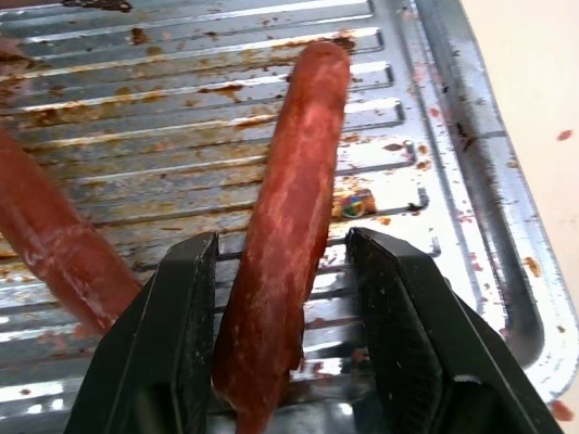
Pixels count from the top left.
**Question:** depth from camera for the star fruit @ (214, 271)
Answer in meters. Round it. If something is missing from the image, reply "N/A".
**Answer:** N/A

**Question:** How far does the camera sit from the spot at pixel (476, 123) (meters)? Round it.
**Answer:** 0.11

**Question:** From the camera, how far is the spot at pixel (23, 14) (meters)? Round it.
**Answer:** 0.12

